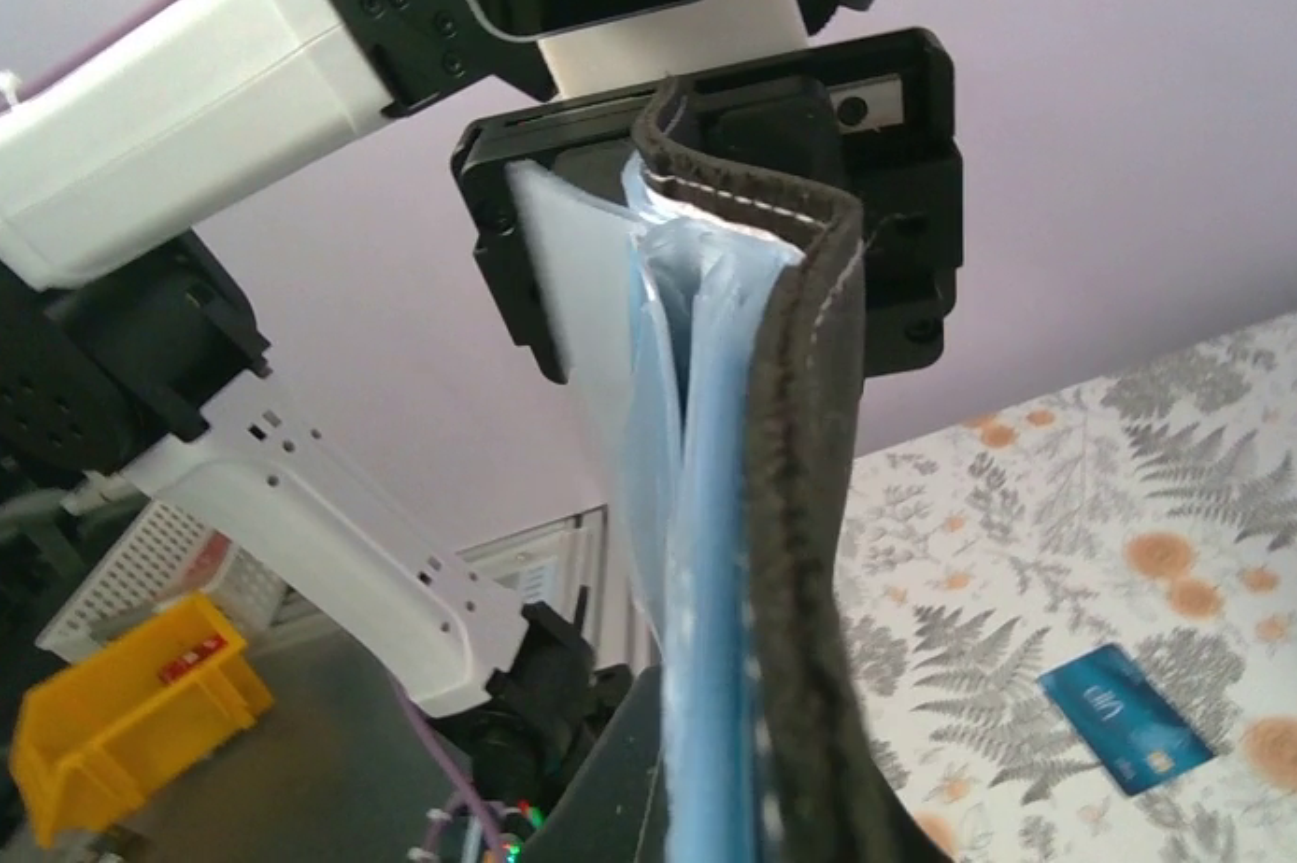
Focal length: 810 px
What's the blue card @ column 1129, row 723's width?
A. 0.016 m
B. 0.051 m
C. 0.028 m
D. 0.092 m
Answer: B
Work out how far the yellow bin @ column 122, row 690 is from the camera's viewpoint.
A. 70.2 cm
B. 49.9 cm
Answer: A
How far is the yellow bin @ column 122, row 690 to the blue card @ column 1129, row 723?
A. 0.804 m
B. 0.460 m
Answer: A
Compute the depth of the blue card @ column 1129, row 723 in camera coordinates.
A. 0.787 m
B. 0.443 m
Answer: B
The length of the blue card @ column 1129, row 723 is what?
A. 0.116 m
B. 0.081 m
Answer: B
